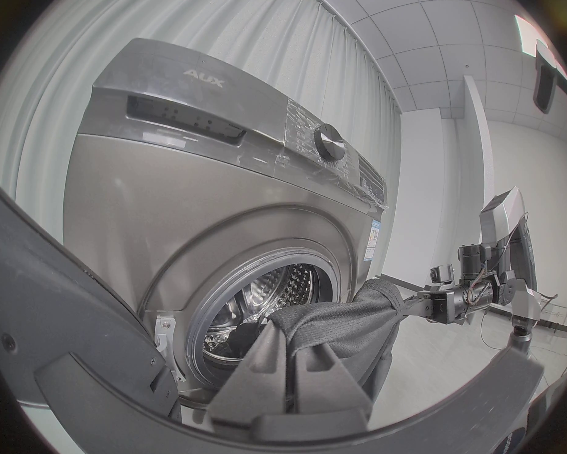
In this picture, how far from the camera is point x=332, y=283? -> It's roughly 12.8 inches from the lens.
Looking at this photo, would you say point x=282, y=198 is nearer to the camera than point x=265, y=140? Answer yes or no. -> No
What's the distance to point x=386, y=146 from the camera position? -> 65.4 inches or so.
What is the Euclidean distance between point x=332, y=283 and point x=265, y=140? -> Best guess: 11.8 inches.
